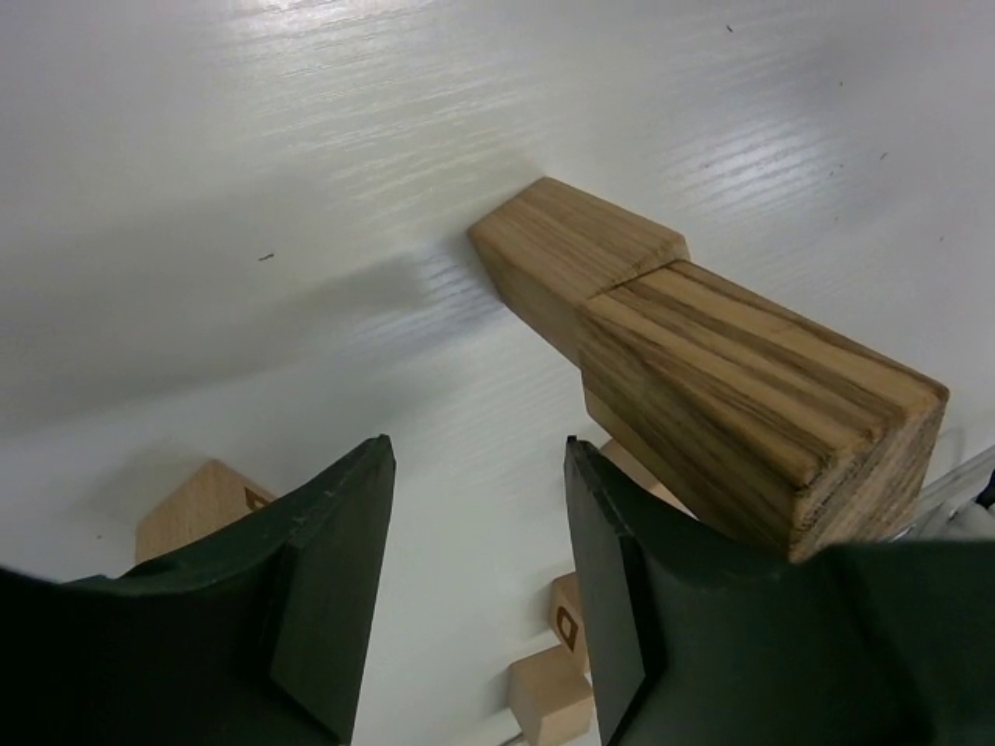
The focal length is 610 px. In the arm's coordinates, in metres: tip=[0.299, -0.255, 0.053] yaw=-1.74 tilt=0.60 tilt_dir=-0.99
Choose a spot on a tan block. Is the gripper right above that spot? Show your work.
Tan block: pixel (215, 496)
Where the gripper would land: (412, 371)
Offset right in the image ≈ -0.060 m
Offset up in the image ≈ -0.016 m
Image right, in the arm's axes = (cos(yaw), sin(yaw)) = (cos(-1.74), sin(-1.74)) = (-0.168, -0.986)
Image up, in the arm's axes = (-sin(yaw), cos(yaw)) = (0.986, -0.168)
Move = offset right × image right + offset up × image up = -0.060 × (-0.168, -0.986) + (-0.016) × (0.986, -0.168) = (-0.006, 0.062) m
New position = tip + move = (0.299, -0.255) + (-0.006, 0.062) = (0.293, -0.193) m
Distance to move = √((-0.006)² + 0.062²) = 0.062 m
Lined up (within 0.02 m)? 0.062 ≥ 0.02, so no
